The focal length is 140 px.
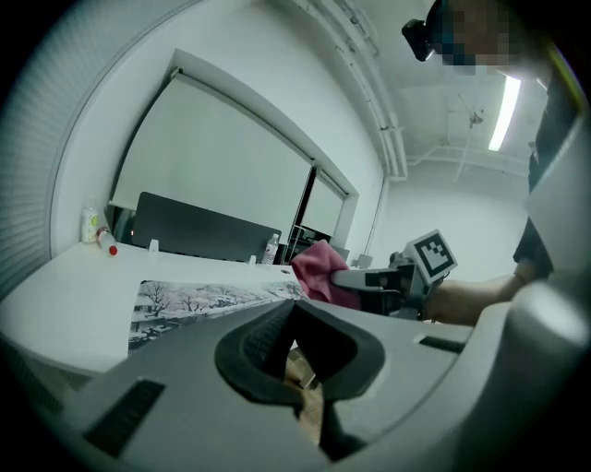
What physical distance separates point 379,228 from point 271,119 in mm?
2823

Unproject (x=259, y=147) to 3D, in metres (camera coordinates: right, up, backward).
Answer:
(-0.253, 0.621, -0.894)

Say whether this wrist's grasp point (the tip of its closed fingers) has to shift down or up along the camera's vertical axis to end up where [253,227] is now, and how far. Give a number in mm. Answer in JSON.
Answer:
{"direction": "up", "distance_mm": 89}

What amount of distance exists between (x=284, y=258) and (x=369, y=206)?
5.897ft

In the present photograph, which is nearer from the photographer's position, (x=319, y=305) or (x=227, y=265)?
(x=319, y=305)

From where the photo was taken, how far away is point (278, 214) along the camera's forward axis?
1150 mm

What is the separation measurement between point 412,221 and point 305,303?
3.345m

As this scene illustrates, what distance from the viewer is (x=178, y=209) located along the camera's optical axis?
20.81 inches

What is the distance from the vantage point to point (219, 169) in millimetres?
763

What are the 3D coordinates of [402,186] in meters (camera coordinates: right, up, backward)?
(2.400, 1.040, -2.575)

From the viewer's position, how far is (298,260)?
216mm

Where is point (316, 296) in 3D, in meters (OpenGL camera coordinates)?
(0.035, -0.101, -0.210)

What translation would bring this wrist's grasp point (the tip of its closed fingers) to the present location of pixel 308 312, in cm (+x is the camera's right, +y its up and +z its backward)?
(0.2, -0.1, 2.3)

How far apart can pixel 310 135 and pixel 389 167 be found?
2.354m

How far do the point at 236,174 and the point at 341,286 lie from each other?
91.5cm

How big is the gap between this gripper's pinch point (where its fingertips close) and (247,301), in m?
0.427

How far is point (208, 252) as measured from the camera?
0.667 metres

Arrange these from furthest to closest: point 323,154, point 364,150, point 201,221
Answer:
1. point 364,150
2. point 323,154
3. point 201,221

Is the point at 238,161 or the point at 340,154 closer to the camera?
the point at 238,161

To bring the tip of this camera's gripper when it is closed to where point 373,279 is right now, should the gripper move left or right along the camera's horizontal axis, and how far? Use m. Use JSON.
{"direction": "right", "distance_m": 0.109}

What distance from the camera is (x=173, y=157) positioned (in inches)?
22.42

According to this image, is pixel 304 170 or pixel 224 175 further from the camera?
pixel 304 170

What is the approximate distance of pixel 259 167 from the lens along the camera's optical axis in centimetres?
93.7

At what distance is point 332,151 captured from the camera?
1.234m

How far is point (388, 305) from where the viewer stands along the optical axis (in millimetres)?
169

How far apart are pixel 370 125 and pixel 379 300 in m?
2.454

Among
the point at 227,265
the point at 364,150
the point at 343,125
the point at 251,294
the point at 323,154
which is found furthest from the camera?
the point at 364,150
